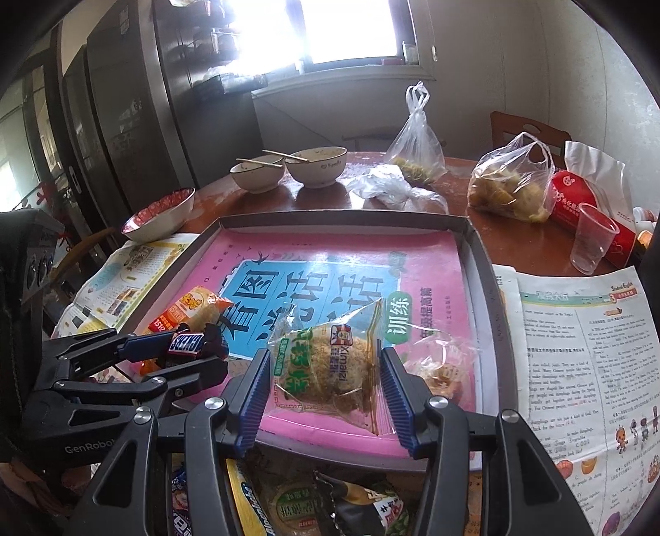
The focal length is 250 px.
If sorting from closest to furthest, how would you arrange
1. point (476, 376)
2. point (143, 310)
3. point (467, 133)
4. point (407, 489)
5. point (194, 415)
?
point (194, 415), point (407, 489), point (476, 376), point (143, 310), point (467, 133)

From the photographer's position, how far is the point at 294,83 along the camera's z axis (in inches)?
37.34

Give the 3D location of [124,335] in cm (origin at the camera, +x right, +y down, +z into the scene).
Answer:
(-15.0, 3.5, 14.1)

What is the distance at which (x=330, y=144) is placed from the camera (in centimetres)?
115.4

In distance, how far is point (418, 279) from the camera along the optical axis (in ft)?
0.69

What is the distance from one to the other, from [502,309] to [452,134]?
1192mm

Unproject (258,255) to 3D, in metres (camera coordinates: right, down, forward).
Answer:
(-0.078, -0.038, 0.276)

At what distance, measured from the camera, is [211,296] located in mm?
209

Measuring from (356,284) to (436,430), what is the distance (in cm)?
16.0

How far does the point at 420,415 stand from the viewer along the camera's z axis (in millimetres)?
71

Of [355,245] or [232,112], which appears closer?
[355,245]

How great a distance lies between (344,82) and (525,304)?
123.3cm

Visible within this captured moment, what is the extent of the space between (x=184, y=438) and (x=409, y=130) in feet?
1.56

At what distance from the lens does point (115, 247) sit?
901mm

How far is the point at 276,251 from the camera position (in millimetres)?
275

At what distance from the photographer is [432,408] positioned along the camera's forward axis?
0.235 ft

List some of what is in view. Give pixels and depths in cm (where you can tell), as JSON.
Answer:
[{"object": "wooden table", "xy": [511, 239], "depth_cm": 25.7}, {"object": "pink booklet", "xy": [429, 264], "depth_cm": 22.0}, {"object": "shallow tray", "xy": [486, 264], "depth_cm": 17.6}, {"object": "clear-wrapped snack pouch", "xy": [330, 363]}]

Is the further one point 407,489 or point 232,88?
point 232,88
